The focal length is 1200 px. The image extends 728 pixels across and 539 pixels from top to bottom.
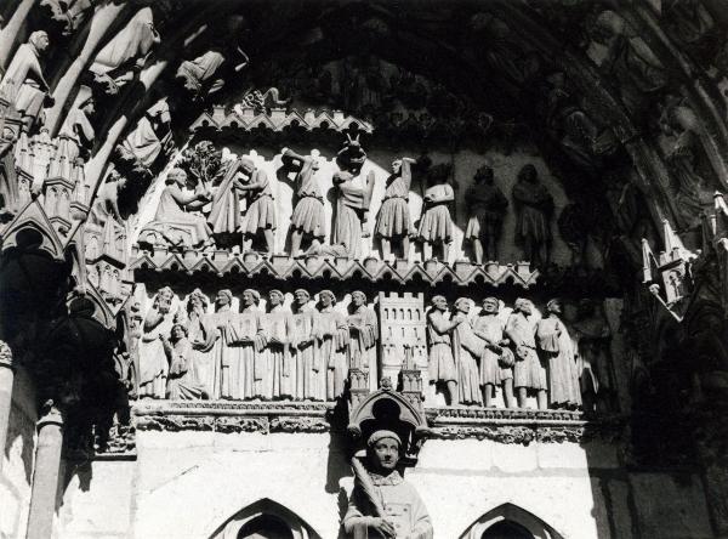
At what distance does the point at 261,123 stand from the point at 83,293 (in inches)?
137

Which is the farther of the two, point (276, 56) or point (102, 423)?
point (276, 56)

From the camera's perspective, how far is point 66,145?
30.7 feet

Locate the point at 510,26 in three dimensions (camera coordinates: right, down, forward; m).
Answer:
(1.41, -2.35, 11.64)

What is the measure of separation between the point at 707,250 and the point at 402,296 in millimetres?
2833

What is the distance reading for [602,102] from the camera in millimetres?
11102

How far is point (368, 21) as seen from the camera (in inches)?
480

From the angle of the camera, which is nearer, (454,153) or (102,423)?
(102,423)

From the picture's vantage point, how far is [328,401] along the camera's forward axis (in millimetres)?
10289

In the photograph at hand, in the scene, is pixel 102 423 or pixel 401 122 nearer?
pixel 102 423

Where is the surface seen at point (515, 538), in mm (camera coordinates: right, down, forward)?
(1265, 2250, 10078)

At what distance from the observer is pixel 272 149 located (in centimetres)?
1180

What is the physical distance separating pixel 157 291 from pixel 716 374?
4881 millimetres

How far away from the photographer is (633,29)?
1059cm

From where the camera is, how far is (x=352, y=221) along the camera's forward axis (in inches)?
446

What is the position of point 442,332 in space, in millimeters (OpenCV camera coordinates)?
(695, 555, 10695)

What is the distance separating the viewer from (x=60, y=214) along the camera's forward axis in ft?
28.2

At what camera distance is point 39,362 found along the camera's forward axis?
30.8ft

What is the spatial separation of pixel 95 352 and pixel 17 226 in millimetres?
1654

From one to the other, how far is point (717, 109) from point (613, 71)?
4.27ft

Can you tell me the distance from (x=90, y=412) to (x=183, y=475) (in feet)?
3.03
